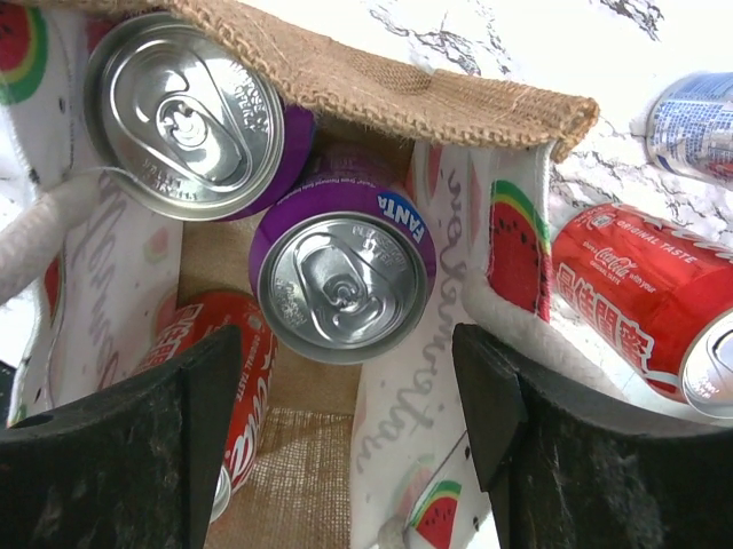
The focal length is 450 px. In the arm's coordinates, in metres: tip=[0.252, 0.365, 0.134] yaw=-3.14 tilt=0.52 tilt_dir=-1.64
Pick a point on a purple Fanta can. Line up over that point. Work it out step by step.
Purple Fanta can: pixel (344, 286)
Where the gripper would land: (348, 331)
Error right in the image ≈ -0.001 m
Error up in the image ≈ 0.017 m
Image right, in the arm's axes = (cos(yaw), sin(yaw)) = (cos(-3.14), sin(-3.14)) = (-1.000, -0.002)
Image up, in the arm's axes = (-sin(yaw), cos(yaw)) = (0.002, -1.000)
Move = error right × image right + error up × image up = -0.001 × (-1.000, -0.002) + 0.017 × (0.002, -1.000) = (0.001, -0.017) m
Target = tip + move = (0.252, 0.365) + (0.001, -0.017) = (0.253, 0.348) m
Length of the move = √(0.001² + (-0.017)²) = 0.017 m
Already lined up (within 0.02 m)? 0.017 < 0.02, so yes
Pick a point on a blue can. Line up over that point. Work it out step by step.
Blue can: pixel (699, 125)
Where the gripper would land: (348, 331)
Error right in the image ≈ 0.164 m
Error up in the image ≈ 0.064 m
Image right, in the arm's axes = (cos(yaw), sin(yaw)) = (cos(-3.14), sin(-3.14)) = (-1.000, -0.002)
Image up, in the arm's axes = (-sin(yaw), cos(yaw)) = (0.002, -1.000)
Move = error right × image right + error up × image up = 0.164 × (-1.000, -0.002) + 0.064 × (0.002, -1.000) = (-0.164, -0.064) m
Target = tip + move = (0.252, 0.365) + (-0.164, -0.064) = (0.088, 0.301) m
Length of the move = √((-0.164)² + (-0.064)²) = 0.176 m
Already lined up (within 0.02 m)? 0.176 ≥ 0.02, so no
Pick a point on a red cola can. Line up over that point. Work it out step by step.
Red cola can: pixel (254, 387)
Where the gripper would land: (348, 331)
Error right in the image ≈ -0.043 m
Error up in the image ≈ -0.050 m
Image right, in the arm's axes = (cos(yaw), sin(yaw)) = (cos(-3.14), sin(-3.14)) = (-1.000, -0.002)
Image up, in the arm's axes = (-sin(yaw), cos(yaw)) = (0.002, -1.000)
Move = error right × image right + error up × image up = -0.043 × (-1.000, -0.002) + (-0.050) × (0.002, -1.000) = (0.043, 0.050) m
Target = tip + move = (0.252, 0.365) + (0.043, 0.050) = (0.295, 0.415) m
Length of the move = √(0.043² + 0.050²) = 0.066 m
Already lined up (within 0.02 m)? 0.066 ≥ 0.02, so no
